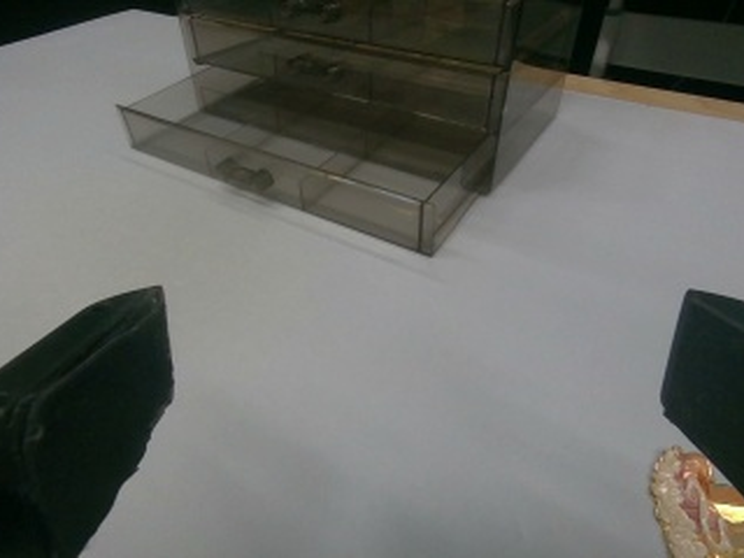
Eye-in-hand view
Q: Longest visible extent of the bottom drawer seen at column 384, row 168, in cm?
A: 22.9 cm
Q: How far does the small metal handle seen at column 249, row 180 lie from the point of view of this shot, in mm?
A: 281 mm
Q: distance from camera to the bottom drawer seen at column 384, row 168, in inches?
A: 12.4 in
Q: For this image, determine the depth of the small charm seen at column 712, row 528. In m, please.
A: 0.146 m
